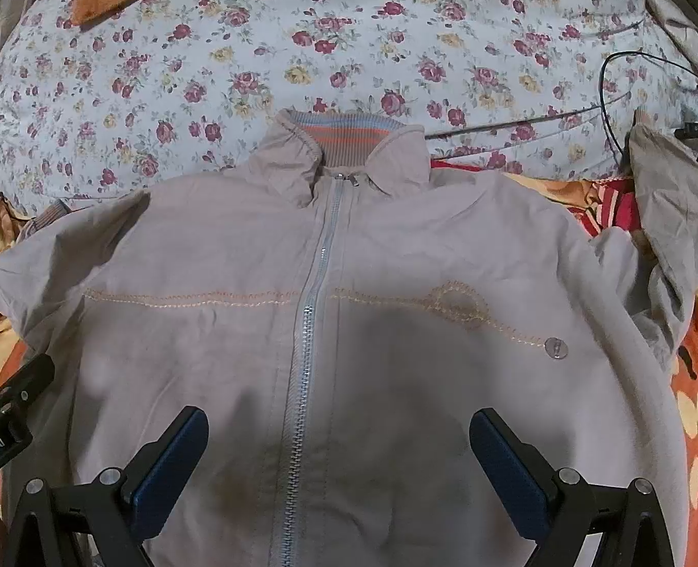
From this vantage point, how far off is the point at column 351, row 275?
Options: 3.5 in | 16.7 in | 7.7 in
7.7 in
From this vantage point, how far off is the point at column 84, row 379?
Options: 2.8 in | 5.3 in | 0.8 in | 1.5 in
5.3 in
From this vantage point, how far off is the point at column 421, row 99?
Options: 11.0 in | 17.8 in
11.0 in
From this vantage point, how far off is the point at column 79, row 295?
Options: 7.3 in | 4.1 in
7.3 in
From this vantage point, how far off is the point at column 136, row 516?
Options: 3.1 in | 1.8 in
1.8 in
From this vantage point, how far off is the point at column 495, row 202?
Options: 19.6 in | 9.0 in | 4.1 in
9.0 in
